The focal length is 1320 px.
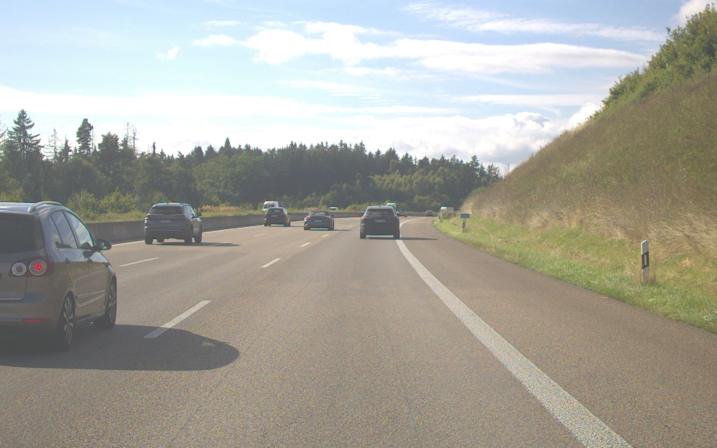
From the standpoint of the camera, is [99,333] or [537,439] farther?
[99,333]

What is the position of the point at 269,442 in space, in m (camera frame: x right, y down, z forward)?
(-0.58, 1.42, 8.63)

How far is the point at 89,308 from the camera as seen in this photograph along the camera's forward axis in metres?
14.3

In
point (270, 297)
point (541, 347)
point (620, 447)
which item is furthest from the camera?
point (270, 297)

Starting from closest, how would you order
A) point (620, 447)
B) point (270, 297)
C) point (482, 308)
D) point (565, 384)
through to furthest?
point (620, 447)
point (565, 384)
point (482, 308)
point (270, 297)

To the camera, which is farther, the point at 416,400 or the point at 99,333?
the point at 99,333

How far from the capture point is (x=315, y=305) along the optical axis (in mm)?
20441

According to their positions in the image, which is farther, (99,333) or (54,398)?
(99,333)

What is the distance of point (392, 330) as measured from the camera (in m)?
16.5

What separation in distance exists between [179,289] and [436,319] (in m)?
7.50

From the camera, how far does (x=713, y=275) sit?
2821cm

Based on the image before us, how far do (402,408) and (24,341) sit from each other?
12.1ft

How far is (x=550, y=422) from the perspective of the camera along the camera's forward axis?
958cm

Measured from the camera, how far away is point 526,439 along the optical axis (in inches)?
339

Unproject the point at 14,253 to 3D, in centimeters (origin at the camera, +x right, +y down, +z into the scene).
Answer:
(-306, 26, 1175)

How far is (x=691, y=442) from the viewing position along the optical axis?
28.6ft

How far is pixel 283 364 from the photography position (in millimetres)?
12891

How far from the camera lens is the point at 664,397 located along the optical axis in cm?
1074

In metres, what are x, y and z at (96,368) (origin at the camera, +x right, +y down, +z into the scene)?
(-2.48, 1.36, 12.51)

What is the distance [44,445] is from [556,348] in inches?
290

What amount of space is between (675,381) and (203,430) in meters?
4.71

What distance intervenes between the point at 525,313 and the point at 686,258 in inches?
569

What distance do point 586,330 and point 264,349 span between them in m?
4.71
